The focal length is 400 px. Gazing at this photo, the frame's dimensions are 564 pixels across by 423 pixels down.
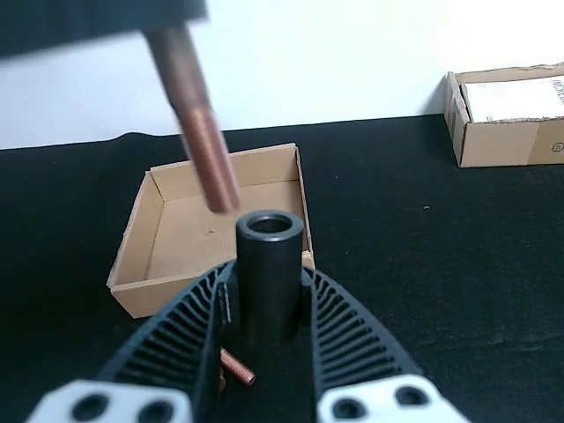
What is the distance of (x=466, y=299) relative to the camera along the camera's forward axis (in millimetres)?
289

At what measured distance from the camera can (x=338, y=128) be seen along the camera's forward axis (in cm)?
48.4

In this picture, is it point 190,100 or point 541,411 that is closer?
point 190,100

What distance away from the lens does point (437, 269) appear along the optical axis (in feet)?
1.024

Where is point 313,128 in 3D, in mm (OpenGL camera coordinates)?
(44, 95, -493)

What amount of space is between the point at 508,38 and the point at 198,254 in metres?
0.377

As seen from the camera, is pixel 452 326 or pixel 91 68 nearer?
pixel 452 326

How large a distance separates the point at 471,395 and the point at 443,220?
150 mm

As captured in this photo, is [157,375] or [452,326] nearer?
[157,375]

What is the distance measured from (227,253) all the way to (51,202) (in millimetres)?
249

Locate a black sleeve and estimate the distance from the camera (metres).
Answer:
(269, 251), 0.109 metres

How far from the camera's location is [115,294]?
0.966 ft

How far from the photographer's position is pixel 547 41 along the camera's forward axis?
0.408m

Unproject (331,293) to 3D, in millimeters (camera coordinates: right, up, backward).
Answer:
(15, -25, -114)

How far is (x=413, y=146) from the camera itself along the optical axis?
0.433 metres

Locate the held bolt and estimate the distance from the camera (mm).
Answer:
[201, 132], 92 mm

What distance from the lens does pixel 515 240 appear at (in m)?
0.321

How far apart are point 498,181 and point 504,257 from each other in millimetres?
93

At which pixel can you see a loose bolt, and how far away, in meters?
(238, 367), 0.277 meters

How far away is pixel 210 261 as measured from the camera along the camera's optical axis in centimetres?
35.3
